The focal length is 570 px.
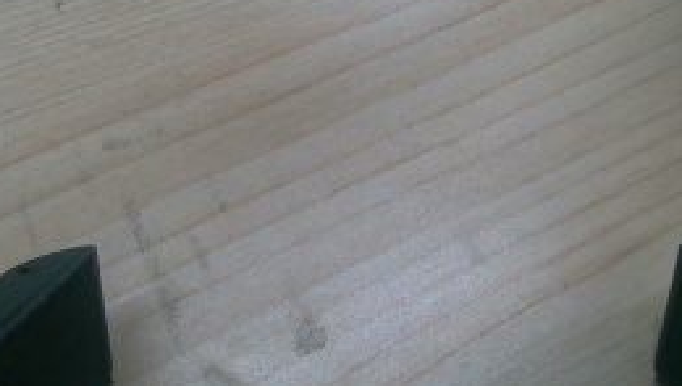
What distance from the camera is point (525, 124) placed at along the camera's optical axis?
0.416ft

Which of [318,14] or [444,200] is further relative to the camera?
[318,14]

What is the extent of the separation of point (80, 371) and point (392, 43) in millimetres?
98

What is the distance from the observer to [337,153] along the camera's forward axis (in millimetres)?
122

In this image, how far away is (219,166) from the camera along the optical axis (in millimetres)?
119

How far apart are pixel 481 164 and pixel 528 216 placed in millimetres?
15

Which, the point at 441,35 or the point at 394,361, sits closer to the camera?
the point at 394,361

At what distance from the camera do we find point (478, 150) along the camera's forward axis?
0.123 metres

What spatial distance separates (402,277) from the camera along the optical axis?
10.9 cm

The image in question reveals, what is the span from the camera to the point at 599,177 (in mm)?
121

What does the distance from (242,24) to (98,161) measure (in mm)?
47

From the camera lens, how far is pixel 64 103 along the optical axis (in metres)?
0.125

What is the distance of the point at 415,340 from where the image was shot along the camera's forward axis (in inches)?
4.06

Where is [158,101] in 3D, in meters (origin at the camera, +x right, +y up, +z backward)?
(-0.040, 0.020, -0.126)

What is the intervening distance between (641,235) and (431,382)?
2.08 inches

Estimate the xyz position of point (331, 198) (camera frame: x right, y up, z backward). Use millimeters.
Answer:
(-2, -1, -116)

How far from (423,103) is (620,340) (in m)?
0.062

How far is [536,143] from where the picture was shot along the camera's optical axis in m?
0.125

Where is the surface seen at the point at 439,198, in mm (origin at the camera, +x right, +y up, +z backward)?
(20, -1, -117)
